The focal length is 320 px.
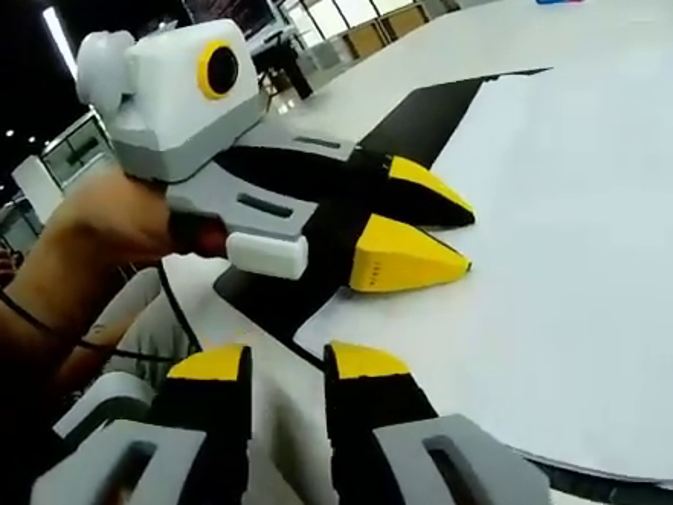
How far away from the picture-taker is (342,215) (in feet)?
0.416

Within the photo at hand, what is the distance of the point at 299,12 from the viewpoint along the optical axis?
460.6cm

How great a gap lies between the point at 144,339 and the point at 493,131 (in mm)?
704

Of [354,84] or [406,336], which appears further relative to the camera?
[354,84]

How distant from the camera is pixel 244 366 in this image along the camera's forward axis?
9.3cm

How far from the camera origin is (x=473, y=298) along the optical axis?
0.384 ft

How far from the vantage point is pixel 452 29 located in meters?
0.583

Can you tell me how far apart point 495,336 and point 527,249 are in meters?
0.042

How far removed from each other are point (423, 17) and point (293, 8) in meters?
2.365

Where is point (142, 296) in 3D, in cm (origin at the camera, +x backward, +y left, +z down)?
(-73.3, 50.2, 13.3)

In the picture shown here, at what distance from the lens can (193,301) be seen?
21.9 centimetres

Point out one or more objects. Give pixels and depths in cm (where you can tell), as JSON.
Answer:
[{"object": "black cover", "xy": [438, 113], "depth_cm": 26.4}, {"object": "page", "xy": [591, 243]}]

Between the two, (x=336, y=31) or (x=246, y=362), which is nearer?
(x=246, y=362)

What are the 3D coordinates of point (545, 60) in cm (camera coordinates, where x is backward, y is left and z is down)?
(-24.2, -23.4, -18.7)

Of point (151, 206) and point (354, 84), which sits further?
point (354, 84)

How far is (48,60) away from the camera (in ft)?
7.484

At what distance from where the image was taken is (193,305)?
0.700 feet

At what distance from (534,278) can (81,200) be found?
226mm
